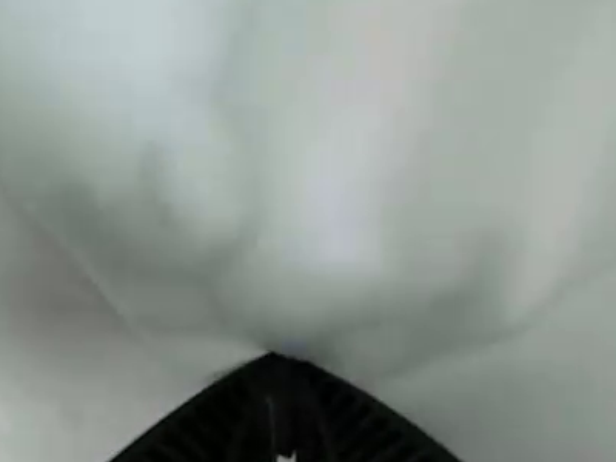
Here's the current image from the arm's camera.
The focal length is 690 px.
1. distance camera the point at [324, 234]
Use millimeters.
~116 mm
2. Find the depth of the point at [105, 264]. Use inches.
~4.7 in
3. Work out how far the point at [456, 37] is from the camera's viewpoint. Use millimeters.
~101 mm
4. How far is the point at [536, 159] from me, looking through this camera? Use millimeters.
~108 mm
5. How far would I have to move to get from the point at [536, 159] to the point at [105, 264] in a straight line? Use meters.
~0.073 m
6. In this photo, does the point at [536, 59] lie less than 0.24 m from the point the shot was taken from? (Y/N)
Y
